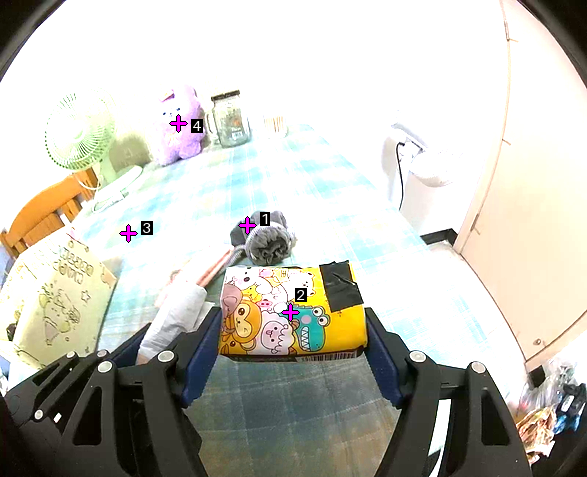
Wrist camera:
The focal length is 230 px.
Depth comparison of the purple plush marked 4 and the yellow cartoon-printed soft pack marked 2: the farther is the purple plush.
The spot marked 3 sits 29.1cm from the camera.
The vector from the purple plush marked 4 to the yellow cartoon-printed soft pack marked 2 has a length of 54.8cm.
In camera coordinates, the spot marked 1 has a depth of 21.0cm.
